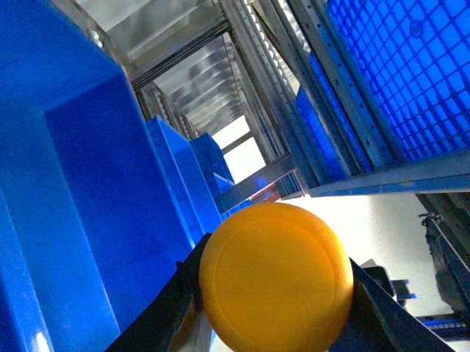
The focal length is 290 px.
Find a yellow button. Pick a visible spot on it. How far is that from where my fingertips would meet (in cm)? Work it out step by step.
Where the fingertips would meet: pixel (260, 240), depth ≈ 10.2 cm
Yellow button: pixel (276, 273), depth ≈ 7.2 cm
Ahead = object depth - fingertip depth = 7.2 - 10.2 = -3.0 cm
Right of the fingertips ≈ 0.1 cm
Down from the fingertips ≈ 0.2 cm
Distance = sqrt(ahead^2 + right^2 + down^2) = sqrt((-3.0)^2 + 0.1^2 + 0.2^2) = 3.0 cm
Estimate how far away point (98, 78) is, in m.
0.552
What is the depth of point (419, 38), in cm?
35.1
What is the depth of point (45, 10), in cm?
37.9
